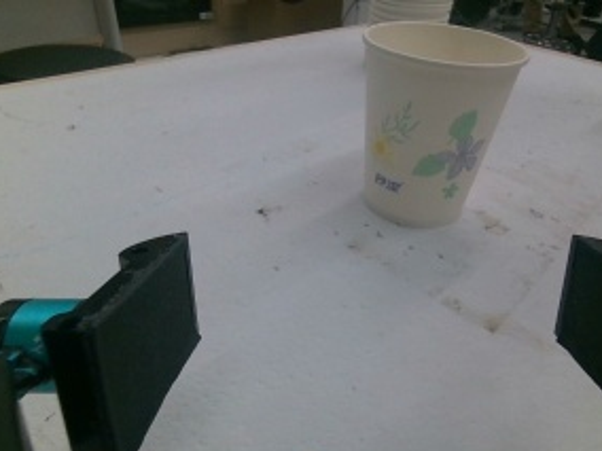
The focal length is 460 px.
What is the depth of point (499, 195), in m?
0.27
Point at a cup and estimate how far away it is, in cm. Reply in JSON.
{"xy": [441, 68], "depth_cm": 17.6}
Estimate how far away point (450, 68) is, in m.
0.17
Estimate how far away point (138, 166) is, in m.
0.26
